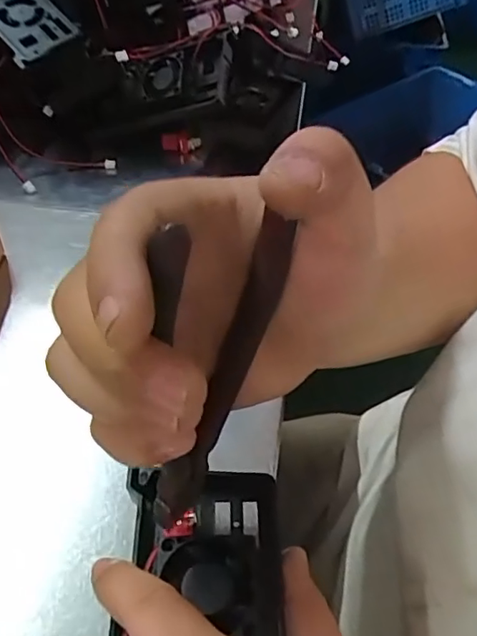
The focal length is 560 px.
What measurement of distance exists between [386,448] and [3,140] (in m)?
0.411

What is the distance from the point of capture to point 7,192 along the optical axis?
464 mm

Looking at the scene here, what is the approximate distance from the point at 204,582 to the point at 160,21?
506 mm

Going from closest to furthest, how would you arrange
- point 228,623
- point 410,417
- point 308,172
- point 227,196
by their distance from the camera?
point 308,172, point 227,196, point 228,623, point 410,417

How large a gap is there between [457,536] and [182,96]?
375 mm

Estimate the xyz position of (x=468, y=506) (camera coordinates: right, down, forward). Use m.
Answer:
(0.105, 0.086, 0.256)

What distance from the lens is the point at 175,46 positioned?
46.5 centimetres

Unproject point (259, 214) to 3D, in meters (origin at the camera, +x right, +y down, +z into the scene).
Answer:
(0.007, -0.033, 0.178)

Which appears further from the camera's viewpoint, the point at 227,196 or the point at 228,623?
the point at 228,623

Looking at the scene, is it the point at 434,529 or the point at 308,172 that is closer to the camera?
the point at 308,172

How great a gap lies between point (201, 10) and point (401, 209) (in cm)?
31.3

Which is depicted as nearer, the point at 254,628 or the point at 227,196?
the point at 227,196

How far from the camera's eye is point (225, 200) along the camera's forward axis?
17.1 cm

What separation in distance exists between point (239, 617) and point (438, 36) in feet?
6.901

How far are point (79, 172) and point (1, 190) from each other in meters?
0.066

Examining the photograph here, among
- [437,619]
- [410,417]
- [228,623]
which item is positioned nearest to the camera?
[228,623]

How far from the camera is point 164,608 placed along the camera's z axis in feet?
0.631

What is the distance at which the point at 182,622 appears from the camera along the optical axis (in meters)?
0.186

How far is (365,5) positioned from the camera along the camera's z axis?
1666mm

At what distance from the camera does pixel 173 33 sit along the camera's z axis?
0.547 metres

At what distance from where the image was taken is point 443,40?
1.916 metres

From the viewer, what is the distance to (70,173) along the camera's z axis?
0.481 m

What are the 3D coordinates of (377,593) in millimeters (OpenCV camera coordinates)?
(78, 156, 315)
